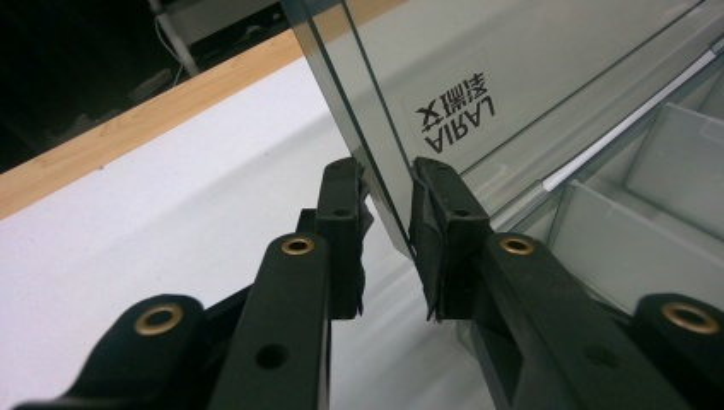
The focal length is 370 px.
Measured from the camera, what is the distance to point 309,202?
18.0 centimetres

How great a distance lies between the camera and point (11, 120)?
40.21 inches

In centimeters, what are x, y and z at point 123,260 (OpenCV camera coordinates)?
(-11.5, 2.7, 17.7)

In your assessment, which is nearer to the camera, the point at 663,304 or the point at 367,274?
the point at 663,304

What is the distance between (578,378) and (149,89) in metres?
2.059

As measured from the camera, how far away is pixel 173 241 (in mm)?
179

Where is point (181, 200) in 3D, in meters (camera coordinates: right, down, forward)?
(-0.096, -0.002, 0.197)

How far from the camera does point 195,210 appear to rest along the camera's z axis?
19.0cm

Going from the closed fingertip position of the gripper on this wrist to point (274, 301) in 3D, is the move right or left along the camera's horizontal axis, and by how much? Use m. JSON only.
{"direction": "left", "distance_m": 0.024}

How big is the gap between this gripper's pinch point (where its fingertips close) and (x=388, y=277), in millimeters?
44

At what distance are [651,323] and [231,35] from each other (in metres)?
2.084

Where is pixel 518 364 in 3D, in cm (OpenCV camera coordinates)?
(3.0, 3.1, 7.1)

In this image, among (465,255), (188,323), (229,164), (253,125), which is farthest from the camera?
(253,125)

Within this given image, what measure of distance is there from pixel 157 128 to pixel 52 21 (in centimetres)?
165.3

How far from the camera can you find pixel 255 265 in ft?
0.529

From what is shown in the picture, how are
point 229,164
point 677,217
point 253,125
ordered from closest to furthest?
point 677,217 < point 229,164 < point 253,125

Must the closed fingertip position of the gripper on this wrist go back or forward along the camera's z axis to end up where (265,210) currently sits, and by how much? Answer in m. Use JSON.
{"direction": "forward", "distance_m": 0.070}

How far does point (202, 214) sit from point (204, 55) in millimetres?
1746

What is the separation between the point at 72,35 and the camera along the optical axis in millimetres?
1471

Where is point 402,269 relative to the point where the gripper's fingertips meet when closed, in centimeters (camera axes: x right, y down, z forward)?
(0.6, 2.3, 3.6)

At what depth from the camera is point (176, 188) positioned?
0.204 metres

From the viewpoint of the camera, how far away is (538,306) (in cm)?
5.9

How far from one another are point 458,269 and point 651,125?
97 millimetres

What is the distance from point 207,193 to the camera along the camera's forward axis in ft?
0.646

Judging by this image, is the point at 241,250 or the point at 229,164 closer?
the point at 241,250

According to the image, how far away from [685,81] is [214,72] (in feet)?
1.066
